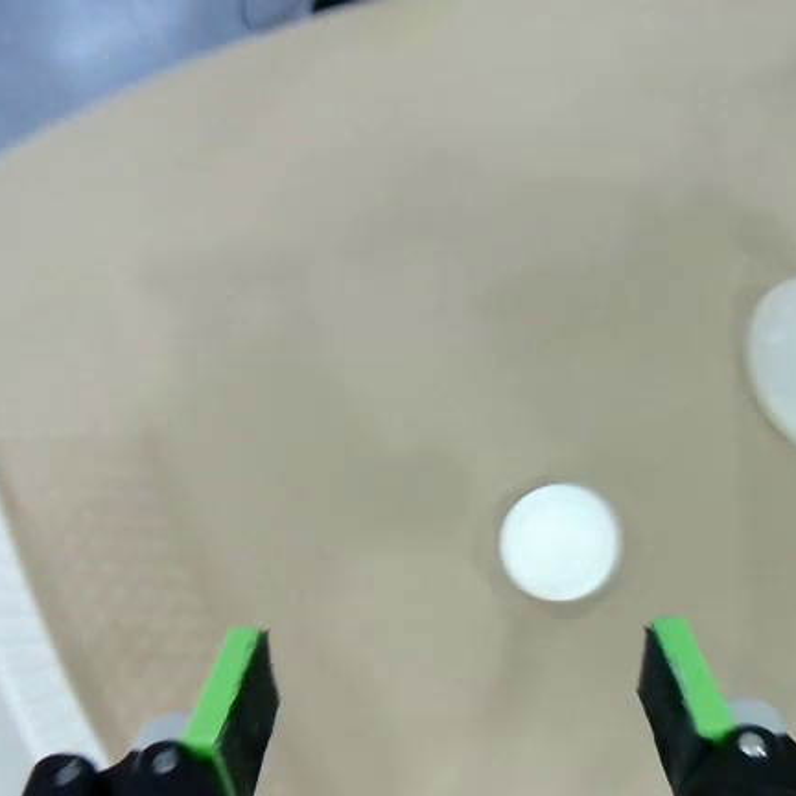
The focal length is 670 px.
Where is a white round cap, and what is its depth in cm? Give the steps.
Position in the image: (559, 535)
Endpoints: (560, 485), (560, 599)
Span in the image = 599 − 485 = 114 px
Real span ≈ 5.3 cm
Depth = focal length × real span ÷ span in the image = 670 × 5.3 ÷ 114 = 31.1 cm
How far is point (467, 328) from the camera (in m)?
0.321
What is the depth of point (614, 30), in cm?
38.9
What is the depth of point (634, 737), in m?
0.299
